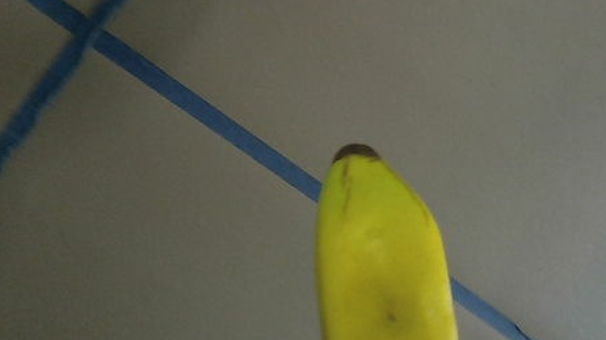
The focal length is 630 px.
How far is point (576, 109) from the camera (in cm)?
38.7
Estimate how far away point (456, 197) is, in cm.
36.4
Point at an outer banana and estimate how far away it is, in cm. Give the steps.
Pixel: (389, 336)
Edges: (318, 301), (449, 287)
Apparent span = sqrt((449 - 318)^2 + (301 - 287)^2) = 132 px
Actual span ≈ 3.2 cm
Distance from the camera = focal length * actual span / apparent span = 630 * 3.2 / 132 = 15.3 cm
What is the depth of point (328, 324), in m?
0.153
